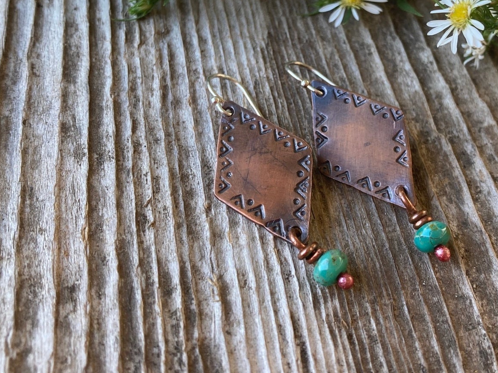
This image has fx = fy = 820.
What's the distance from my viewpoint to the wire wrapped loop located at x=413, y=211?
19.6cm

